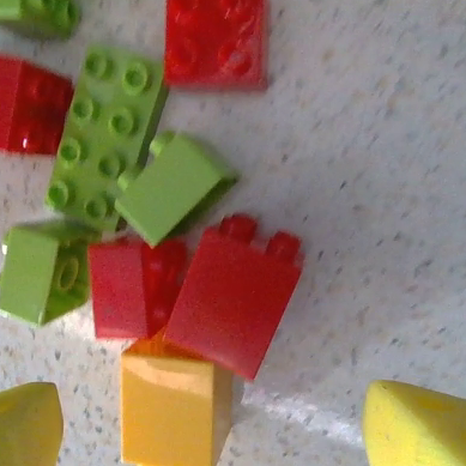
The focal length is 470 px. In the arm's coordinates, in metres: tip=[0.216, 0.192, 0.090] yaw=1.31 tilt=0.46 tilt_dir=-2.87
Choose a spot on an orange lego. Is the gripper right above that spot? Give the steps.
Orange lego: pixel (176, 406)
Where the gripper would land: (250, 334)
Error right in the picture ≈ -0.023 m
Error up in the picture ≈ -0.026 m
Picture right, in the arm's axes = (cos(yaw), sin(yaw)) = (cos(1.31), sin(1.31)) = (0.258, 0.966)
Picture up, in the arm's axes = (-sin(yaw), cos(yaw)) = (-0.966, 0.258)
Move = error right × picture right + error up × picture up = -0.023 × (0.258, 0.966) + (-0.026) × (-0.966, 0.258) = (0.019, -0.029) m
Goal = tip + move = (0.216, 0.192) + (0.019, -0.029) = (0.235, 0.163) m
Length of the move = √(0.019² + (-0.029)²) = 0.035 m
Lined up (within 0.02 m)? 0.035 ≥ 0.02, so no
